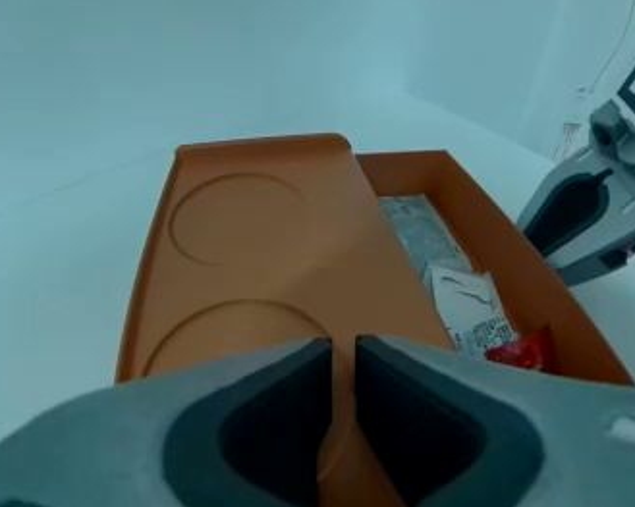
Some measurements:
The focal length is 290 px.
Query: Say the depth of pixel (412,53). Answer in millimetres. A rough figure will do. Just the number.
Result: 451
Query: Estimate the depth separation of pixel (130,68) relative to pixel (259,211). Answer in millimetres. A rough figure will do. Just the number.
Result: 101
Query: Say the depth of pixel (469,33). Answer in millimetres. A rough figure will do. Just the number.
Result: 485
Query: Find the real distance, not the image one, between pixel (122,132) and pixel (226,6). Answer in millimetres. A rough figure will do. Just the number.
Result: 197
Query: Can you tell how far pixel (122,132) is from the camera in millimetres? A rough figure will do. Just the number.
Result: 306
